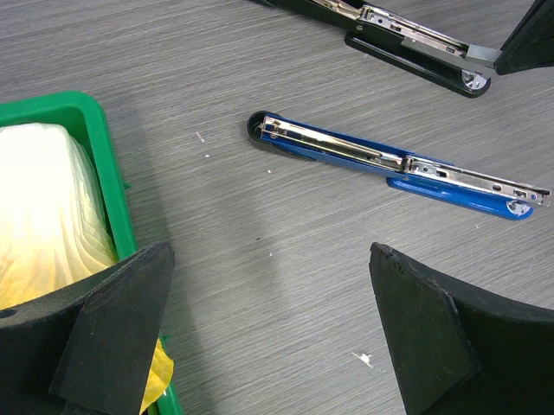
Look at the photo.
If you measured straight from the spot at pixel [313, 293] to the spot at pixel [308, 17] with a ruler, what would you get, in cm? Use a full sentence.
The straight-line distance between the spot at pixel [313, 293] and the spot at pixel [308, 17] is 25.8 cm.
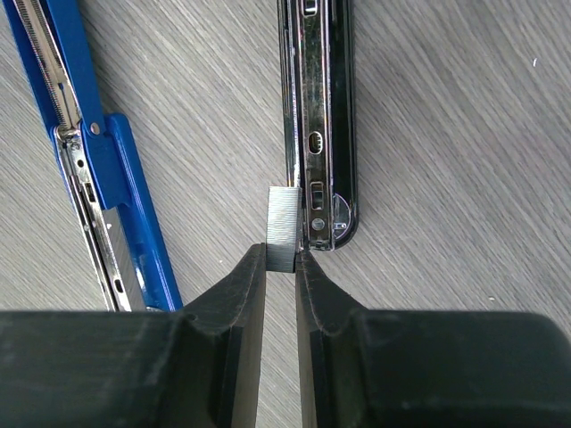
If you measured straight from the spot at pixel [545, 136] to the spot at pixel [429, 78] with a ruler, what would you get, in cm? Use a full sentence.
The straight-line distance between the spot at pixel [545, 136] and the spot at pixel [429, 78] is 5.9 cm.
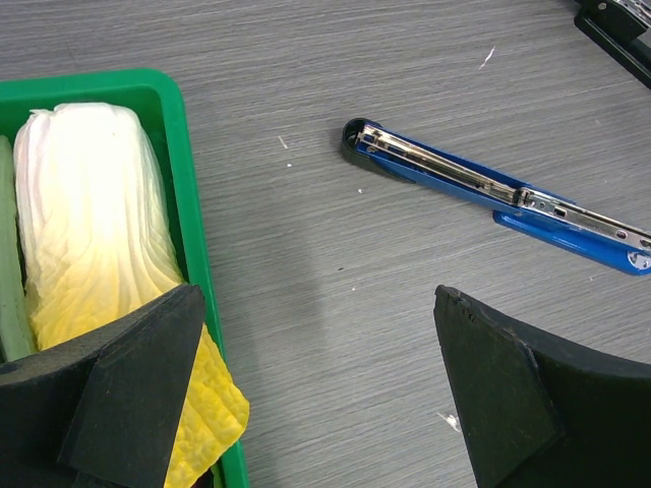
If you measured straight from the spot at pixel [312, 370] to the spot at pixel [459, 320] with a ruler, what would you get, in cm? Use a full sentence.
The straight-line distance between the spot at pixel [312, 370] and the spot at pixel [459, 320] is 18.1 cm.
